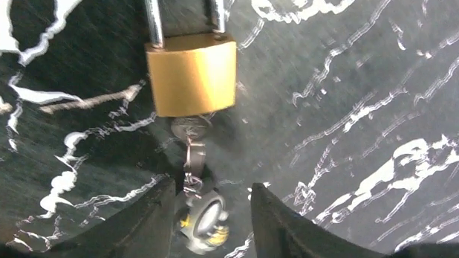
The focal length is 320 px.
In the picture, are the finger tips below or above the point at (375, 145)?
Below

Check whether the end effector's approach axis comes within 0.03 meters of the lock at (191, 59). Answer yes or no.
No

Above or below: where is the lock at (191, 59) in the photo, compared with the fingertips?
Above

